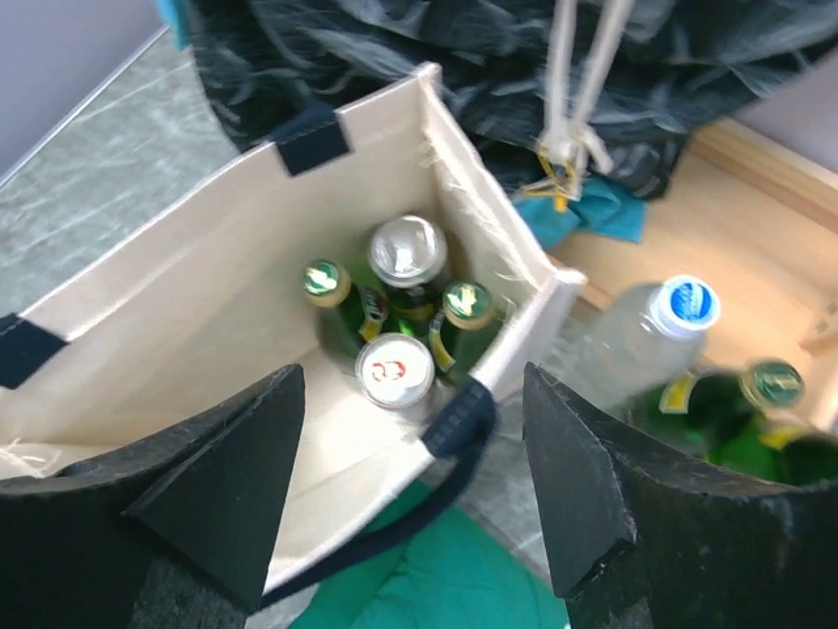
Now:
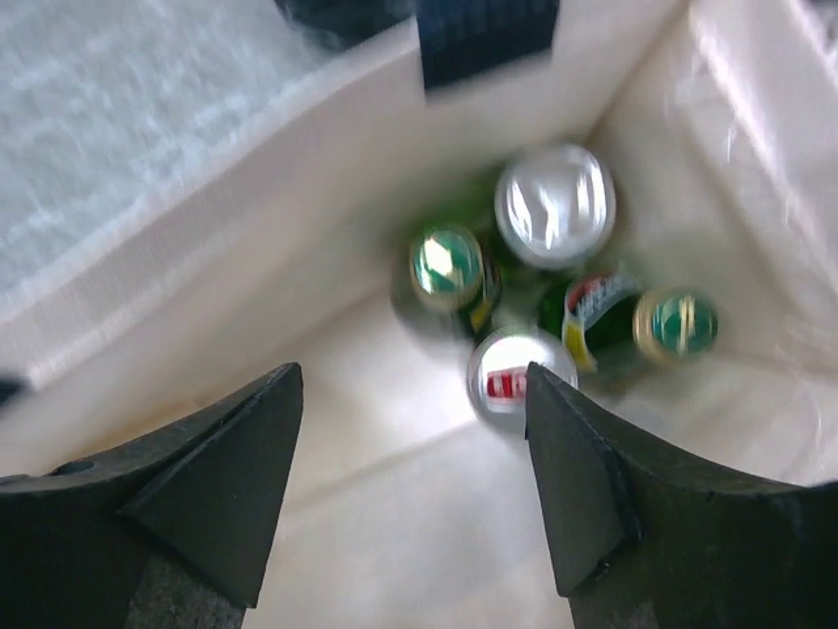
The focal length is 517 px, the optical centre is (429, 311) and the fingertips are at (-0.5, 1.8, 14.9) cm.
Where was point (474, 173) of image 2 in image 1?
[355, 238]
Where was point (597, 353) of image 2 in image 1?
[452, 351]
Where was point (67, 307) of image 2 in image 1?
[93, 287]
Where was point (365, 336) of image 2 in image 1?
[313, 384]
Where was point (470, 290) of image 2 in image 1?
[339, 292]
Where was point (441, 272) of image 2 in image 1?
[321, 283]
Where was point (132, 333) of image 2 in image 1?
[131, 308]
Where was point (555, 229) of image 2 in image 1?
[403, 261]
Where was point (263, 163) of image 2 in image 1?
[200, 207]
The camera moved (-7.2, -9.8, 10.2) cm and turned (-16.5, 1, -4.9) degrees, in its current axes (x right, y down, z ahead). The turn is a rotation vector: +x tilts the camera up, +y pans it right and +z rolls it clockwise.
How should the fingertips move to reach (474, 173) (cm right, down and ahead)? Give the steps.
In image 1: (355, 238)
Lens distortion: small
Corrected for the turn = (355, 238) rotated by (16.5, -1, 4.9) degrees = (353, 67)
Parallax in x = 353 − 474 = -121 px
Pixels from centre = 353 − 429 = -76 px
Depth = (focal length × move right − pixels from centre × move ahead) ÷ parallax = (517 × (-7.2) − (-76) × 10.2) ÷ (-121) = (-3722.4 − (-775.2)) ÷ (-121) = -2947.2 ÷ (-121) = 24.4 cm
Right of the camera = (x − centre x) × depth ÷ focal length = (474 − 429) × 24.4 ÷ 517 = 2.1 cm
Down from the camera = (y − centre y) × depth ÷ focal length = (173 − 311) × 24.4 ÷ 517 = -6.5 cm
From the fingertips = (right, down, depth) − fingertips = (2.1, -6.5, 24.4) − (-0.5, 1.8, 14.9) = (2.6, -8.3, 9.5) cm
If I closed now, would that point be between the fingertips? no
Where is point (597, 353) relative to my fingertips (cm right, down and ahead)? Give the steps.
In image 1: (452, 351)
Lens distortion: small
Corrected for the turn = (452, 351) rotated by (16.5, -1, 4.9) degrees = (446, 202)
Parallax in x = 446 − 597 = -151 px
Pixels from centre = 446 − 429 = 17 px
Depth = (focal length × move right − pixels from centre × move ahead) ÷ parallax = (517 × (-7.2) − 17 × 10.2) ÷ (-151) = (-3722.4 − 173.4) ÷ (-151) = -3895.8 ÷ (-151) = 25.8 cm
Right of the camera = (x − centre x) × depth ÷ focal length = (597 − 429) × 25.8 ÷ 517 = 8.4 cm
Down from the camera = (y − centre y) × depth ÷ focal length = (353 − 311) × 25.8 ÷ 517 = 2.1 cm
From the fingertips = (right, down, depth) − fingertips = (8.4, 2.1, 25.8) − (-0.5, 1.8, 14.9) = (8.9, 0.3, 10.9) cm
If I closed now, would that point be between the fingertips? no
